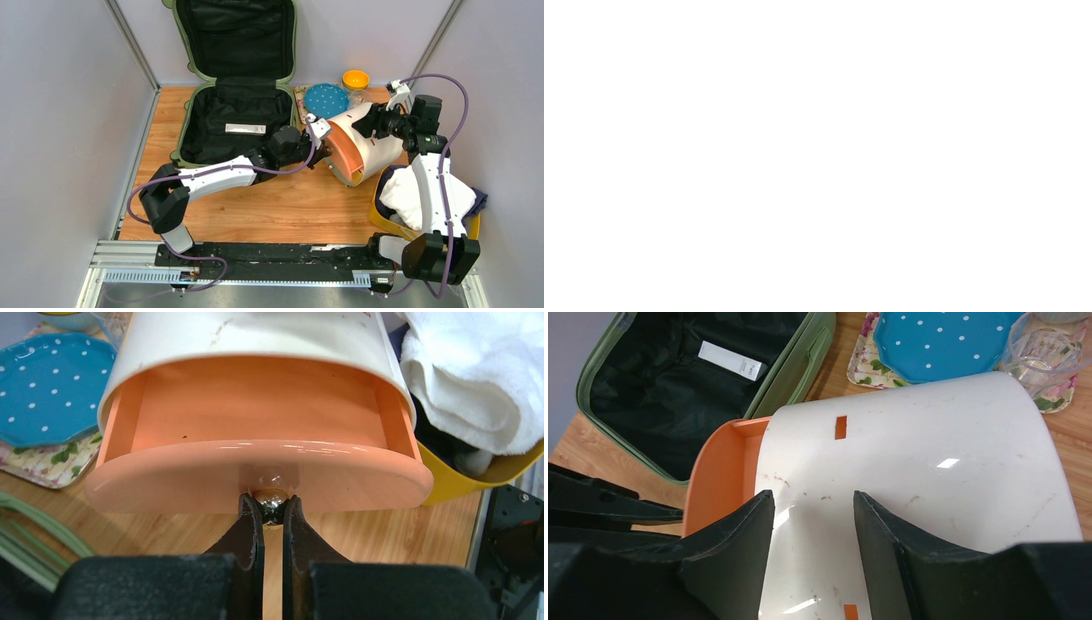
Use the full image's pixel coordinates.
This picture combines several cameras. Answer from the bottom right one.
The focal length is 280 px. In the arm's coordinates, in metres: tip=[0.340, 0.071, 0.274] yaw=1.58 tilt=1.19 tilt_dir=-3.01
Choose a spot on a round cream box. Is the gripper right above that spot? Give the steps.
Round cream box: pixel (933, 453)
Spot straight below the gripper: (813, 501)
Error right in the image ≈ 0.068 m
Error up in the image ≈ 0.023 m
Image right, in the arm's axes = (cos(yaw), sin(yaw)) = (cos(1.58), sin(1.58)) = (-0.009, 1.000)
Image up, in the arm's axes = (-sin(yaw), cos(yaw)) = (-1.000, -0.009)
Move = error right × image right + error up × image up = 0.068 × (-0.009, 1.000) + 0.023 × (-1.000, -0.009) = (-0.024, 0.068) m
Target = tip + move = (0.340, 0.071) + (-0.024, 0.068) = (0.316, 0.139) m
Length of the move = √((-0.024)² + 0.068²) = 0.072 m
Lined up (within 0.02 m)? 0.072 ≥ 0.02, so no
